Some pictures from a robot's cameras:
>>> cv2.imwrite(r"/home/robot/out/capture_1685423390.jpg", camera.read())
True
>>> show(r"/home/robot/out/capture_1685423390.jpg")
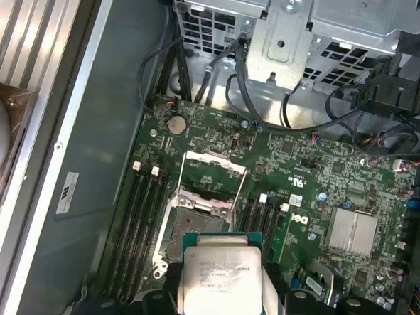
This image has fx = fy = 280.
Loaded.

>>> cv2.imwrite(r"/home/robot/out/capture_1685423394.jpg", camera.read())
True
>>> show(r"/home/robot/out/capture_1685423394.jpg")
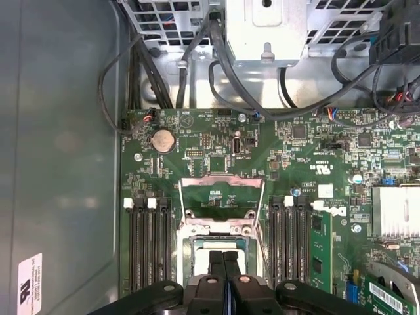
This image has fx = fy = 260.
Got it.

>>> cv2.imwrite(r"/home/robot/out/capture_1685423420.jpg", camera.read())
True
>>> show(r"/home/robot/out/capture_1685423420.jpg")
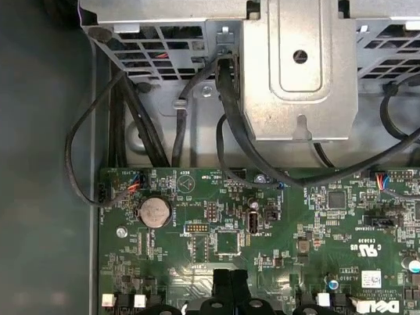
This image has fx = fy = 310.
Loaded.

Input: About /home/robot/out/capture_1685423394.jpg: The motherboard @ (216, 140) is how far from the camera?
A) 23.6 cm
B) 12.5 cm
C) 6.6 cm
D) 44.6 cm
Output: A)
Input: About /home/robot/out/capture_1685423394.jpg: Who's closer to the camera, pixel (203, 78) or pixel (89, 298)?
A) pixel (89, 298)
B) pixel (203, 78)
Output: A)
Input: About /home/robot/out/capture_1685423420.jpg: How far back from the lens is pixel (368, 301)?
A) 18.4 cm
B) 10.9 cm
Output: A)
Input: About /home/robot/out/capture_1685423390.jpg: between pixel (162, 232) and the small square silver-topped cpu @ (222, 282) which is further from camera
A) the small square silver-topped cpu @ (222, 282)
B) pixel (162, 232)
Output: B)
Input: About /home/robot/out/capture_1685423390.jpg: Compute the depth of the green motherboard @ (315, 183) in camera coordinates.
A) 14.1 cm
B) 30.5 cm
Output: B)
